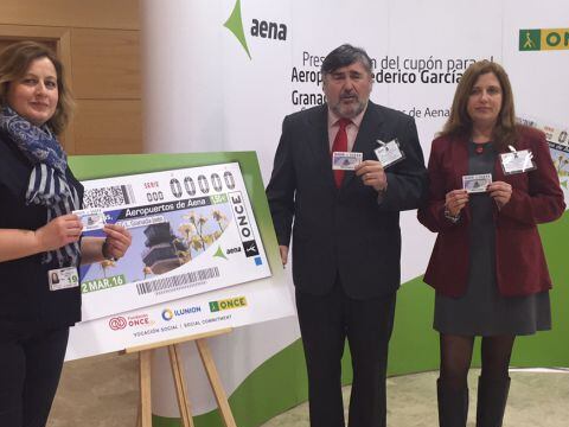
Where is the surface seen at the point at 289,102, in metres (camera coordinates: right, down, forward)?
(0.02, -0.51, 3.29)

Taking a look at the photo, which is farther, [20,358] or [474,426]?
[474,426]

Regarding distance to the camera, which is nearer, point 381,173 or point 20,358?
point 20,358

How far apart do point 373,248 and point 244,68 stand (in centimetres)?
96

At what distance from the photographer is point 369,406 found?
278 centimetres

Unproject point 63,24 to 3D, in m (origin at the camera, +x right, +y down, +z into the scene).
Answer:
(-1.57, -1.34, 5.06)

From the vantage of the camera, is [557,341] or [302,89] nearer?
[302,89]

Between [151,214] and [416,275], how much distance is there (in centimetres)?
197

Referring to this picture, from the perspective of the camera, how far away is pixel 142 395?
232 centimetres

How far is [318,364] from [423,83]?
5.48 ft

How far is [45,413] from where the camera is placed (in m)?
1.90

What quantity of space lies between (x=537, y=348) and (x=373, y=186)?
205 cm

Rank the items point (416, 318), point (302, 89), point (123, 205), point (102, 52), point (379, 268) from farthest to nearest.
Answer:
point (102, 52) → point (416, 318) → point (302, 89) → point (379, 268) → point (123, 205)

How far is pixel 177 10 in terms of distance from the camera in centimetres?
265

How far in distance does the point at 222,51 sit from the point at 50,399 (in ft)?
5.02

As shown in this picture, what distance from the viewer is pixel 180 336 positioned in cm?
231

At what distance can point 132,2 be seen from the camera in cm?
526

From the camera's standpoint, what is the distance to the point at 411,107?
12.2 ft

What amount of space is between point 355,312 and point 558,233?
1728mm

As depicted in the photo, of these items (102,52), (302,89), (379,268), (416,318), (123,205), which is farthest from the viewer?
(102,52)

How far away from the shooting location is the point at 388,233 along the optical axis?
269 centimetres

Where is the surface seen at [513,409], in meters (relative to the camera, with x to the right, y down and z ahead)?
(1.11, 0.95, 3.54)

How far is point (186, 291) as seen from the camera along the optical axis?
7.70 feet
